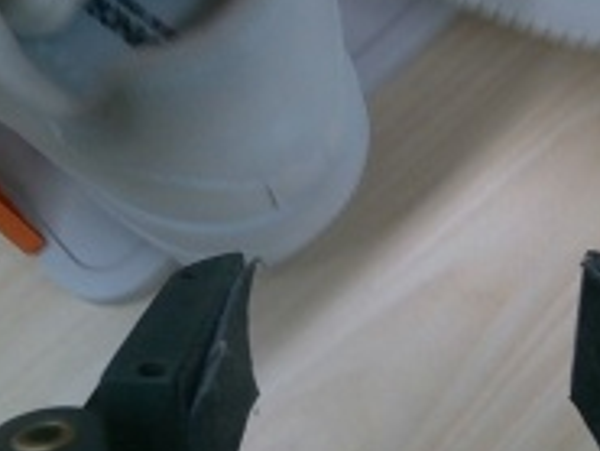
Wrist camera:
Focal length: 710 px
Is it the case that the surface at 76,442 is closer to the camera than the surface at 552,251?
Answer: yes
If you stretched a string from the surface at 455,416 straight to the surface at 76,442, how long would it be?
Answer: 17.3 centimetres
How far is the surface at 527,228 from where the picture was taken?
Answer: 23.4 centimetres
Tell me if the surface at 397,306 is beyond 14 centimetres from the camera.
Answer: yes
camera to the surface at 455,416 distance pls
Answer: 22.0 centimetres
